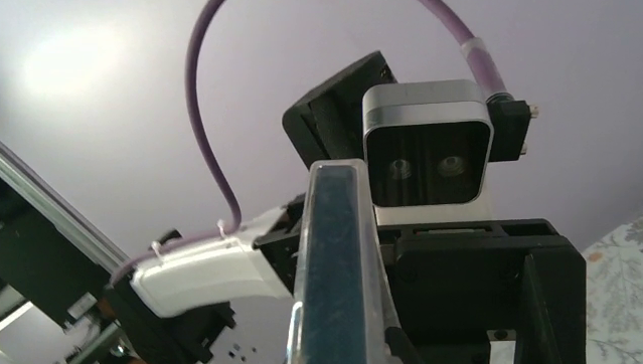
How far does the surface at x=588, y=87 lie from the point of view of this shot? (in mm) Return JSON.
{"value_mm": 647}
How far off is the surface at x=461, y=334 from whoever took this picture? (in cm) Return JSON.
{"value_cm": 17.6}
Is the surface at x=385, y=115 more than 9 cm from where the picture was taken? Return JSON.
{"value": true}
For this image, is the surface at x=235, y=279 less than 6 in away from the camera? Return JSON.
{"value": false}
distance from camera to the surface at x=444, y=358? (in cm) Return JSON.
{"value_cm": 17.9}
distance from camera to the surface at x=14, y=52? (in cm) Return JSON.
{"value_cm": 73.6}
